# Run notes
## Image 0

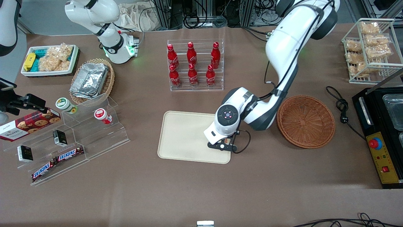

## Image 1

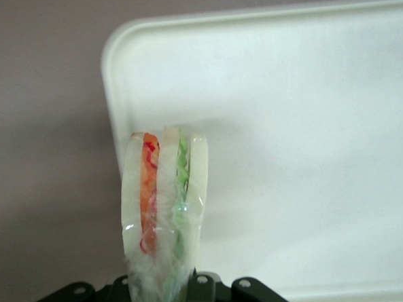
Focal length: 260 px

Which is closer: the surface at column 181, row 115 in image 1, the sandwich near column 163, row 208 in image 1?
the sandwich near column 163, row 208 in image 1
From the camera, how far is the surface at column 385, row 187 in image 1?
roughly 23.1 centimeters
